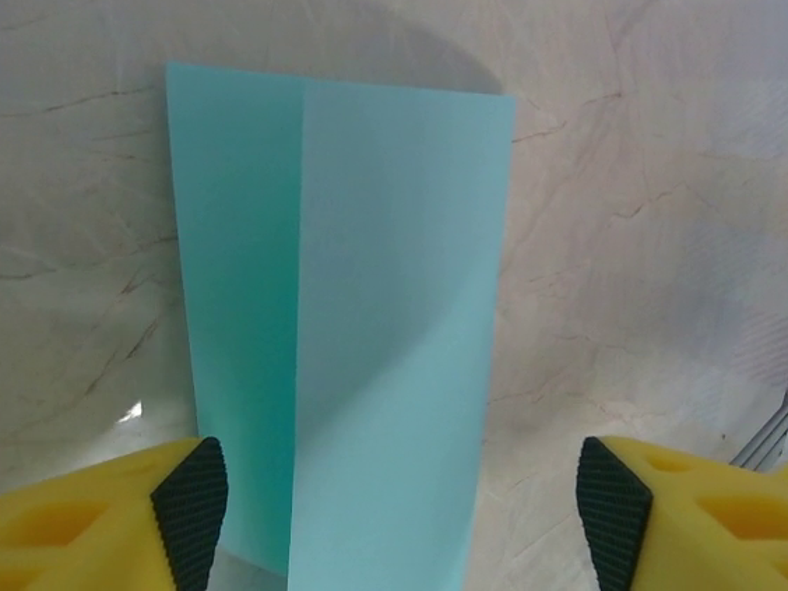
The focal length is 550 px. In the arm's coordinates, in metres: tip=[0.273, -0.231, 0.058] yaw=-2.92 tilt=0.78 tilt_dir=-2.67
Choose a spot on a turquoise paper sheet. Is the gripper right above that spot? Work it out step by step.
Turquoise paper sheet: at (386, 389)
Going straight down, the gripper lands at: (333, 422)
Offset right in the picture ≈ 0.017 m
Offset up in the picture ≈ -0.001 m
Picture right, in the arm's axes = (cos(yaw), sin(yaw)) = (cos(-2.92), sin(-2.92)) = (-0.976, -0.220)
Picture up, in the arm's axes = (-sin(yaw), cos(yaw)) = (0.220, -0.976)
Move = offset right · picture right + offset up · picture up = 0.017 · (-0.976, -0.220) + (-0.001) · (0.220, -0.976) = (-0.017, -0.003) m
New position = tip + move = (0.273, -0.231) + (-0.017, -0.003) = (0.256, -0.234) m
Distance to move = √((-0.017)² + (-0.003)²) = 0.017 m
Lined up (within 0.02 m)? 0.017 < 0.02, so yes
